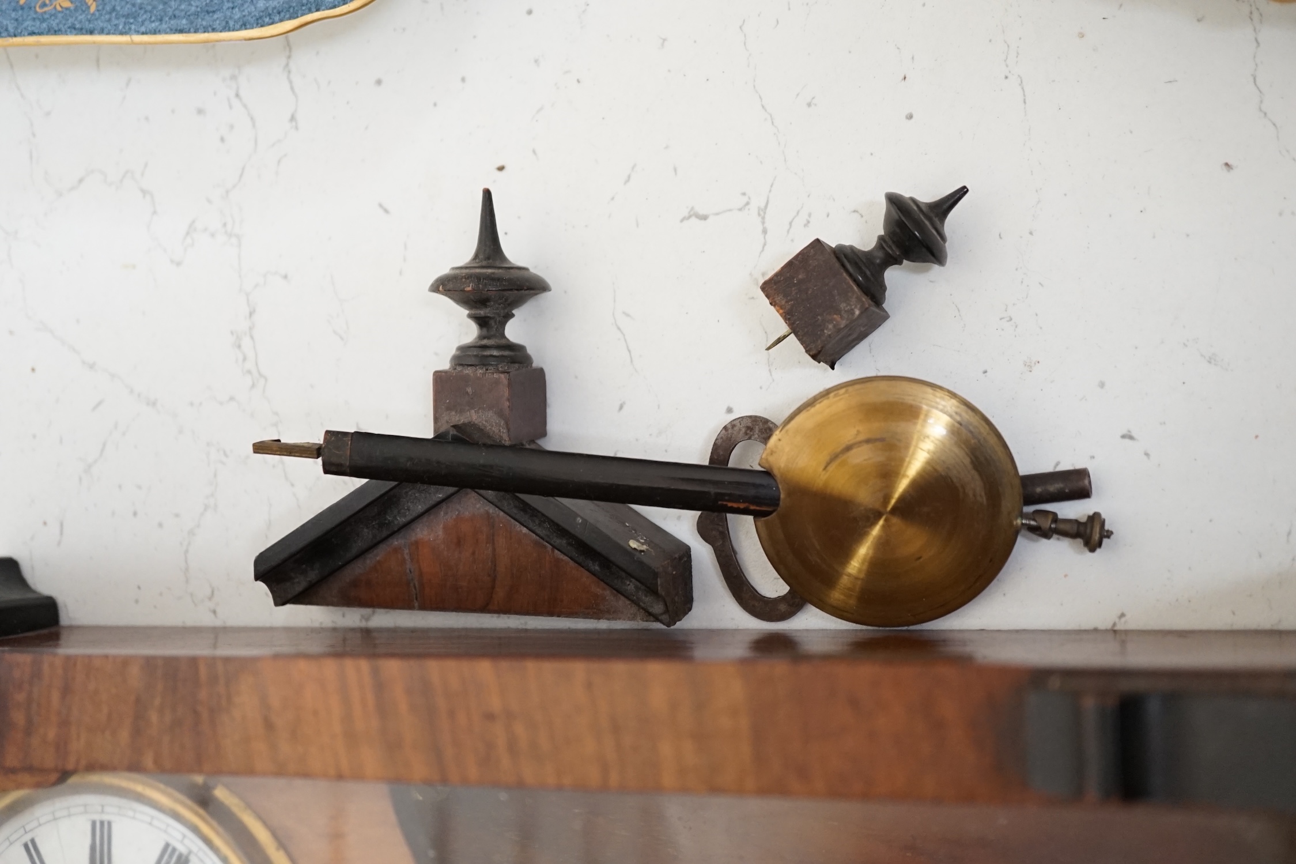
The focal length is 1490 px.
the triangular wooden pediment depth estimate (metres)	0.502
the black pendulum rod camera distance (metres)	0.454
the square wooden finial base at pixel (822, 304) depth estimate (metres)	0.467
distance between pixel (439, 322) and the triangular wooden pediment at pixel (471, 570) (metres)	0.088
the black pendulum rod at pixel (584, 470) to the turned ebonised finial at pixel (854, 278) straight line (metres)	0.104
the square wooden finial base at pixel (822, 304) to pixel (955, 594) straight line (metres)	0.102
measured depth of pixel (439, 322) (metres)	0.519
